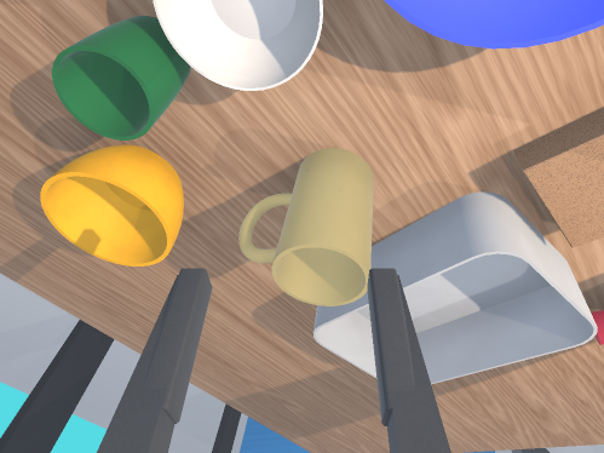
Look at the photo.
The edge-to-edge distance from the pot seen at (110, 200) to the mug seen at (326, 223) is 0.06 m.
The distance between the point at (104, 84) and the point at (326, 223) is 0.18 m.
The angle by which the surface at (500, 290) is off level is 0 degrees.
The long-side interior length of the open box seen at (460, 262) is 0.21 m.
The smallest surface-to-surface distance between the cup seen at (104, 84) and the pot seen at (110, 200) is 0.05 m.
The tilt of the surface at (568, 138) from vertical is 0 degrees.
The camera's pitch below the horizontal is 43 degrees.
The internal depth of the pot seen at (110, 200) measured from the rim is 0.06 m.
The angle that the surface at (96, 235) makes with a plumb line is 6 degrees.
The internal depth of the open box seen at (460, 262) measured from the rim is 0.06 m.
